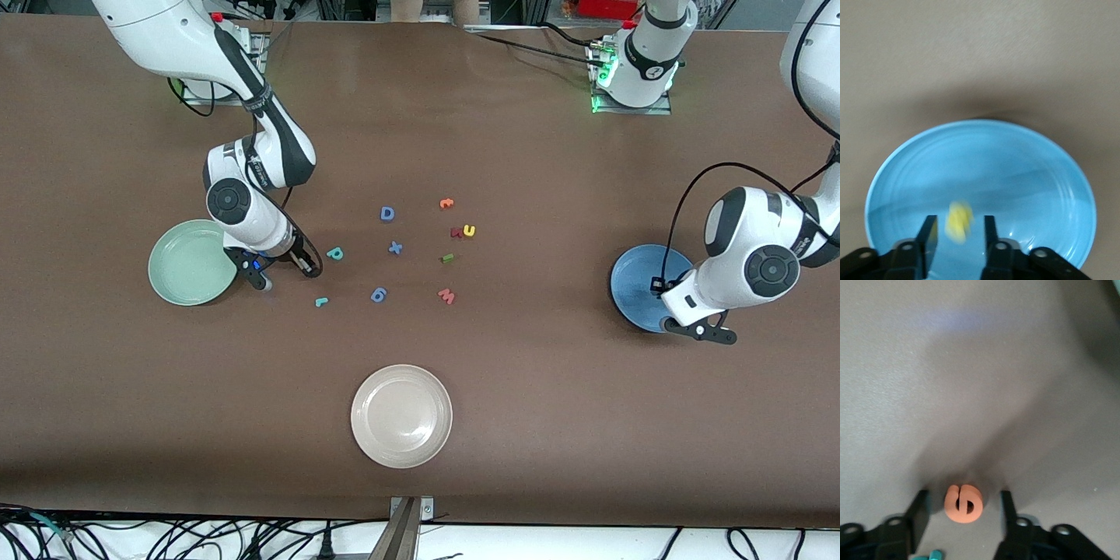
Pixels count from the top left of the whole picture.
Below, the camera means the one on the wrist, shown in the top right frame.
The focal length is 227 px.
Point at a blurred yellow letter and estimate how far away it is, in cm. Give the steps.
Pixel: (960, 221)
Endpoints: (947, 219), (970, 225)
Apparent size = sqrt((970 - 947)**2 + (225 - 219)**2) = 24 px
Real size ~ 2.2 cm
Distance from the camera = focal length * real size / apparent size = 227 * 2.2 / 24 = 20.8 cm
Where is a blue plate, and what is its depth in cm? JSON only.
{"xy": [1019, 169], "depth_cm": 19.4}
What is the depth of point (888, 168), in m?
0.184
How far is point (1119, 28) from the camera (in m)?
0.165
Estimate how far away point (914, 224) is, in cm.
21.3
